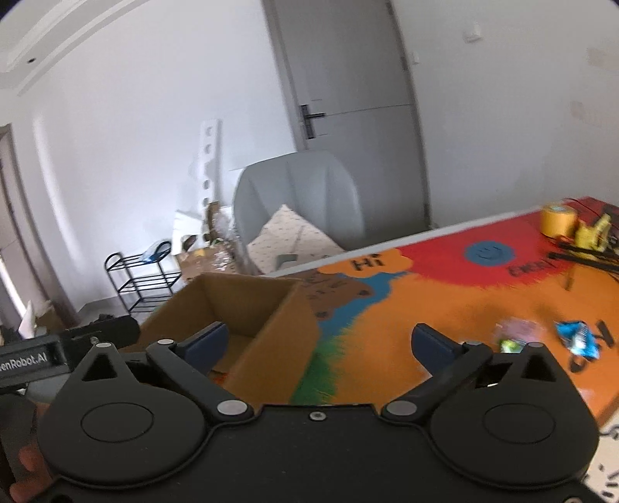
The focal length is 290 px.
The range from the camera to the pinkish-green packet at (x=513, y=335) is 0.24 meters.
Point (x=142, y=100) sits 1.52 meters from the camera.
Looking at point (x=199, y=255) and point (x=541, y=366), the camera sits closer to point (x=541, y=366).
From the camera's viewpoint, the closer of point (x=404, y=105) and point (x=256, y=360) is point (x=256, y=360).
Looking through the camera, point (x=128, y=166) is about 1.69 meters away.
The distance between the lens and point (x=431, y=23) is 1.11 meters.
